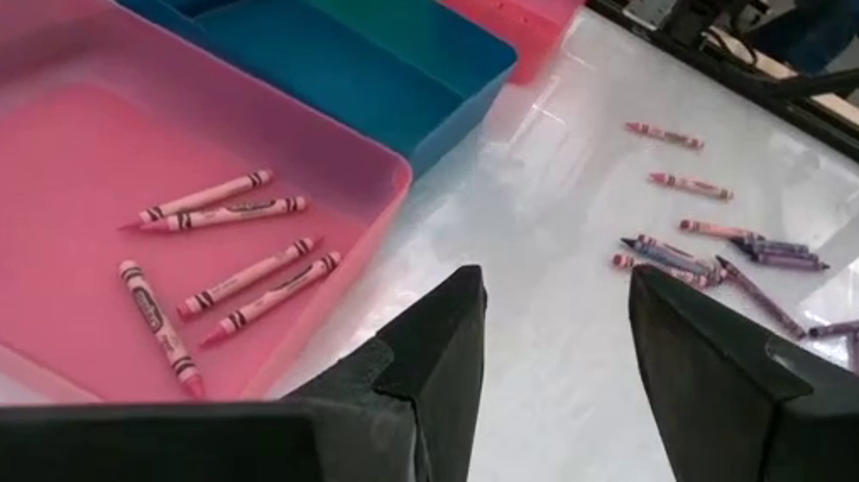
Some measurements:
**What distance separates the short red crayon at (240, 318) from the camera?**
Approx. 29.2 cm.

**If I want the fingers aimed exactly at the short red crayon at (240, 318), how do I shift them without going forward?**
Left 15.3 cm, down 10.5 cm.

